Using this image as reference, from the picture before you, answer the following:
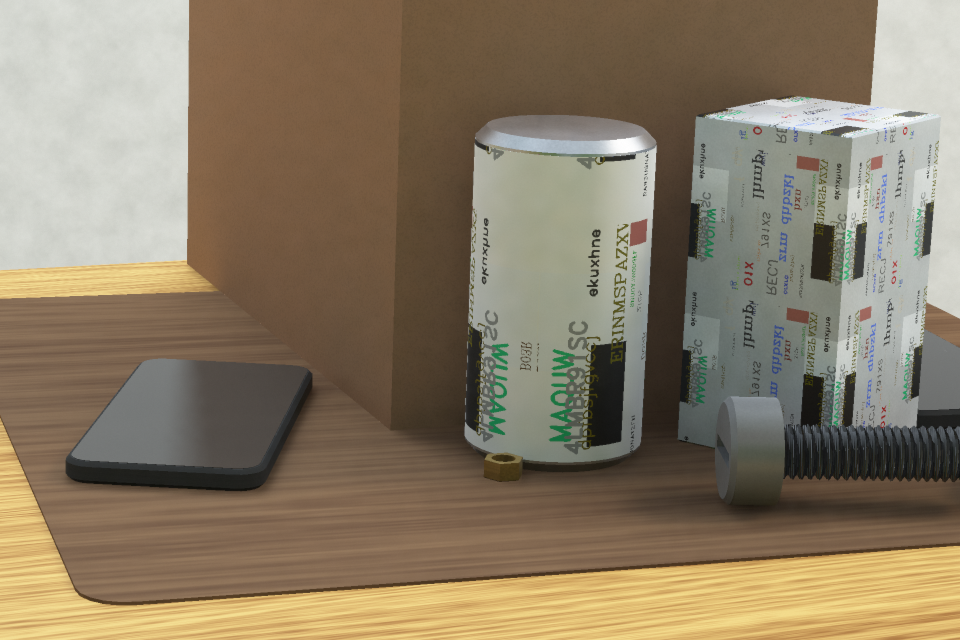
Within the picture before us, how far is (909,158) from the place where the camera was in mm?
919

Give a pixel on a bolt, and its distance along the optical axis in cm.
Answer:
(819, 452), 86.3 cm

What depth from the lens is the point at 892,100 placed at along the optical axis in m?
4.324

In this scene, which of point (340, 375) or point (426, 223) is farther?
point (340, 375)

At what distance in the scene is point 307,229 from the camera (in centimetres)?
103.0

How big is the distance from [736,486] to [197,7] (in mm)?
439

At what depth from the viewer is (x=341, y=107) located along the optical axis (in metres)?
0.979

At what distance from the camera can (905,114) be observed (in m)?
0.933

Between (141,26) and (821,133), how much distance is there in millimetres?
3451

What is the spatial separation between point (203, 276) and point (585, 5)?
12.70 inches

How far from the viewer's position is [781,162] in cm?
89.7

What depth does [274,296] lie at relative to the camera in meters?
1.079

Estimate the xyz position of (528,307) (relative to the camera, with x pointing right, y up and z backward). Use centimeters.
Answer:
(1.7, 0.4, -88.4)

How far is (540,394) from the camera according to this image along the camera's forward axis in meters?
0.890

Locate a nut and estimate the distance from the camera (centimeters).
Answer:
(503, 467), 88.5 centimeters

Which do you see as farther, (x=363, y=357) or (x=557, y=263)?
(x=363, y=357)

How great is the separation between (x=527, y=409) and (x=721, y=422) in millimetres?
71

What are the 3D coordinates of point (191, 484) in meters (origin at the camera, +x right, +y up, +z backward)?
(-0.101, -0.057, -0.864)

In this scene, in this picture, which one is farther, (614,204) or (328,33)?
(328,33)
